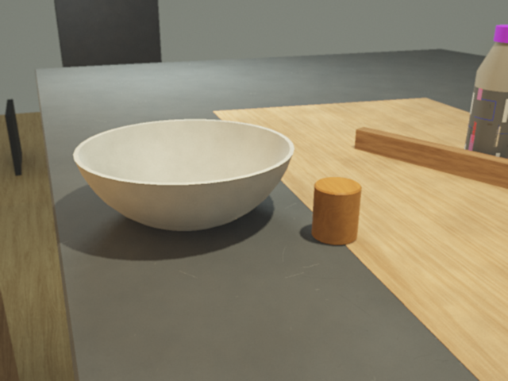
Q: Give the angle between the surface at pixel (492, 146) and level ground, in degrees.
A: 90
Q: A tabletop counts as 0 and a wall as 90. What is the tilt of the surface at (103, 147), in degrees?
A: 71
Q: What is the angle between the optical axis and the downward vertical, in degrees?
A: 68
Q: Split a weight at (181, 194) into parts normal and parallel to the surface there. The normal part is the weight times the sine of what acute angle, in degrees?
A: 17
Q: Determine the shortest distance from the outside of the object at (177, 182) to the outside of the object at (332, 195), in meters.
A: 0.023
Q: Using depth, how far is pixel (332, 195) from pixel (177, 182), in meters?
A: 0.158
